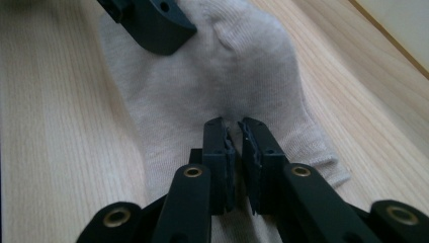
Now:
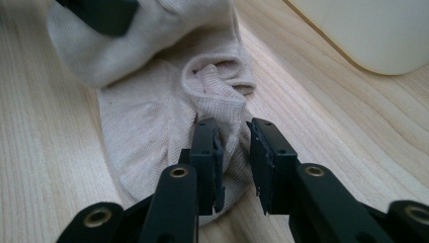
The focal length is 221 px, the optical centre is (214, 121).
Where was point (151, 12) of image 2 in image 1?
moved
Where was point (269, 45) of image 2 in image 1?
[380, 98]
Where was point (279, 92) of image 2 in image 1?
[399, 162]
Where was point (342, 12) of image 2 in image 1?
out of view
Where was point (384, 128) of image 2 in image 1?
out of view
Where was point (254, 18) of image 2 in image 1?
[359, 61]
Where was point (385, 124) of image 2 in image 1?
out of view
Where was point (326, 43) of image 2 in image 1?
out of view
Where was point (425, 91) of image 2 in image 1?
out of view
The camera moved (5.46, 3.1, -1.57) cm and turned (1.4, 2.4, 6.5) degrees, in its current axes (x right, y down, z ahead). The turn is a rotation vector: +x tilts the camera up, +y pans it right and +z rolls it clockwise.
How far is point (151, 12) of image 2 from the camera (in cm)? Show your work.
Same point in image 1: it moved, so can't triangulate
Depth: about 8.7 cm
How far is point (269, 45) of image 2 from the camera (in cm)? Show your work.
Same point in image 1: (380, 98)
Lens distortion: small
Without the rotation = (380, 98) rotated by (-1.4, -2.4, -6.5) degrees = (362, 87)
Disparity in x = 362 - 269 = 93 px
Pixels from centre = 362 - 214 = 148 px
Depth = (focal length * move right - pixels from centre * move ahead) / disparity = (221 * 5.46 - 148 * (-1.57)) / 93 = (1206.66 - (-232.36)) / 93 = 1439.02 / 93 = 15.5 cm
